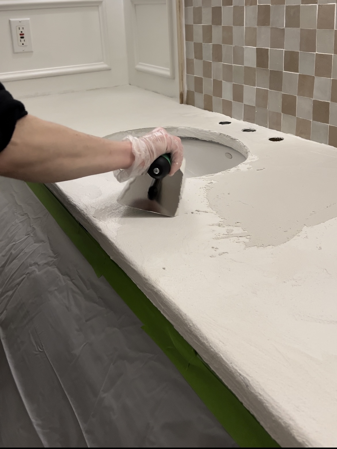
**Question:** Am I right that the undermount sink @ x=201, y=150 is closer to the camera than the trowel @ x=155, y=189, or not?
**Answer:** no

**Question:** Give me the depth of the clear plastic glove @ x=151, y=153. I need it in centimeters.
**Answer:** 128.4

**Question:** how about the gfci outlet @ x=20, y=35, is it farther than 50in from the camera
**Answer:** yes

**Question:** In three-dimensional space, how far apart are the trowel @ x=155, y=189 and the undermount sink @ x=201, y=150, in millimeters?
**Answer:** 481

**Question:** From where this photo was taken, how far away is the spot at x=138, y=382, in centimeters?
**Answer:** 111.5

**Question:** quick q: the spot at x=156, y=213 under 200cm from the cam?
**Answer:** yes

